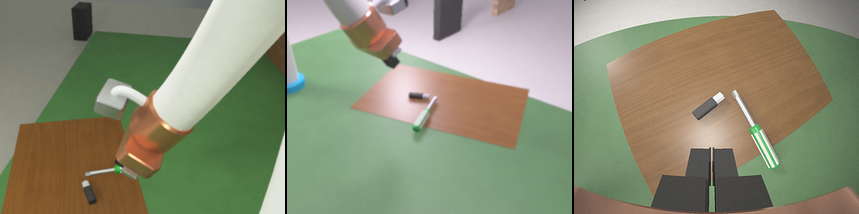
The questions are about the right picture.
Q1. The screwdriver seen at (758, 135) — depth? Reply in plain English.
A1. The screwdriver seen at (758, 135) appears at a camera distance of 21.0 centimeters.

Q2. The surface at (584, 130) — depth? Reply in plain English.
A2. The surface at (584, 130) appears at a camera distance of 19.1 centimeters.

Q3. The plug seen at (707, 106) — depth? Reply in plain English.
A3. The plug seen at (707, 106) appears at a camera distance of 21.5 centimeters.

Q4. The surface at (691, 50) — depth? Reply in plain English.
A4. The surface at (691, 50) appears at a camera distance of 24.7 centimeters.

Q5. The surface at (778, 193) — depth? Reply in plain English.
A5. The surface at (778, 193) appears at a camera distance of 21.1 centimeters.

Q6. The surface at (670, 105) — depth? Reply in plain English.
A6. The surface at (670, 105) appears at a camera distance of 22.1 centimeters.

